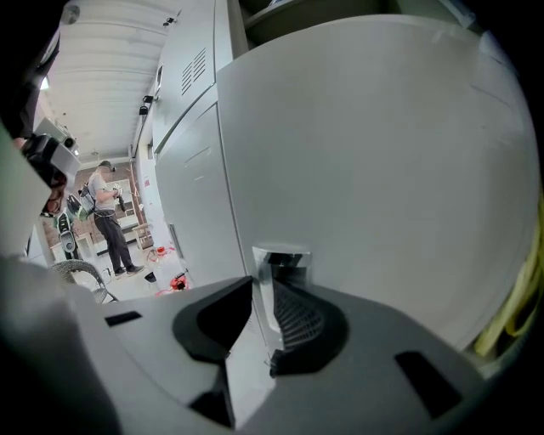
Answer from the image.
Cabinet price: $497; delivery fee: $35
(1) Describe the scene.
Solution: A gripper with dark fingertips is at a handle on a pale grey cabinet door. More grey cabinet panels run along to the left, and a person in dark trousers is in the room beyond. Something yellow shows at the right edge.
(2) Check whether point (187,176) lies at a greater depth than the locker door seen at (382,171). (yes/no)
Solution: yes
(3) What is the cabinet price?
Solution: $497
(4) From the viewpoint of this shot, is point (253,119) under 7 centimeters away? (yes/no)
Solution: no
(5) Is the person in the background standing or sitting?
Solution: Standing
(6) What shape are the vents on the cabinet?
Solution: Narrow parallel slots
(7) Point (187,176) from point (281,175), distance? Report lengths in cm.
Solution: Somewhere around 15.4 centimeters.
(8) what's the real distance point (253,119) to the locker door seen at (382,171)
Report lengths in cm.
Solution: Somewhere around 9.9 centimeters.
